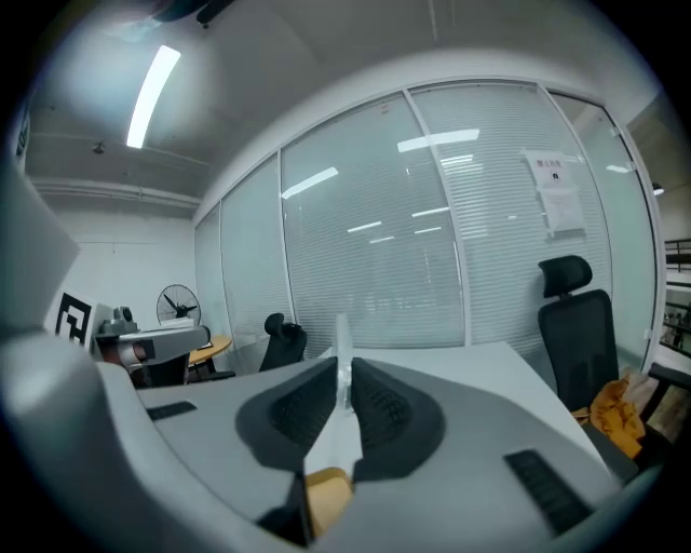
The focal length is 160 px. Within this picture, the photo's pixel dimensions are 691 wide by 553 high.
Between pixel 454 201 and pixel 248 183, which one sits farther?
pixel 248 183

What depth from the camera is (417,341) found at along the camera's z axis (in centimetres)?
80.8

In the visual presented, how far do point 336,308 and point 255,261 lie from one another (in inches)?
34.11

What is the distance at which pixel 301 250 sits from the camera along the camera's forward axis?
109.5cm

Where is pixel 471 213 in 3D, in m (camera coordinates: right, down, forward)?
(0.612, -0.320, 0.670)

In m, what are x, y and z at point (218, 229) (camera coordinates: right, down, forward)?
(-1.575, -0.583, 1.632)

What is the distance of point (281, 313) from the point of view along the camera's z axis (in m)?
0.967

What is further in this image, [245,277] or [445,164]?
[245,277]

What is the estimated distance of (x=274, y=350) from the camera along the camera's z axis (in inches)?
40.22

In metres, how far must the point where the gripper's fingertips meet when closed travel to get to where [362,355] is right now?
0.808

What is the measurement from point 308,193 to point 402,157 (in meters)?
0.657

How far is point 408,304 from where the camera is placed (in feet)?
2.698

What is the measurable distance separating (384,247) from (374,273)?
15.4 cm

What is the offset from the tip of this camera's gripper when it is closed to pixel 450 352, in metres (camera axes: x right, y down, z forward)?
(0.501, 0.310, 0.565)

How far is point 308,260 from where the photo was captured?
1075 millimetres

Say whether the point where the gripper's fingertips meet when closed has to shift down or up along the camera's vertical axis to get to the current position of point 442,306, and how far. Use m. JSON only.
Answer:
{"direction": "down", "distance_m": 0.092}

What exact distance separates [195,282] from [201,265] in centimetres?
39.0

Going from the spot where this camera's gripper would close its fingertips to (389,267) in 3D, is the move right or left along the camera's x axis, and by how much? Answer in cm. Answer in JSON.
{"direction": "right", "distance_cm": 22.6}

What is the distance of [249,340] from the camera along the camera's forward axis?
1437 mm

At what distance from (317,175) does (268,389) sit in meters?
1.235

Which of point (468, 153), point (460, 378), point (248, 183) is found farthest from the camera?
point (248, 183)

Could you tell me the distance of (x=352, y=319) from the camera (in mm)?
958

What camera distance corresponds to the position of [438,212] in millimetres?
736

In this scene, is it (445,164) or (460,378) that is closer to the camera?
(460,378)

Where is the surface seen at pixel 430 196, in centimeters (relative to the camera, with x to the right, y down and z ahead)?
(42.6, -42.5, 74.6)

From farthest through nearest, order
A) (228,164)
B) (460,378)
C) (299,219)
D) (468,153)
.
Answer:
(228,164), (299,219), (468,153), (460,378)

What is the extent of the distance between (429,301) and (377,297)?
10.87 inches
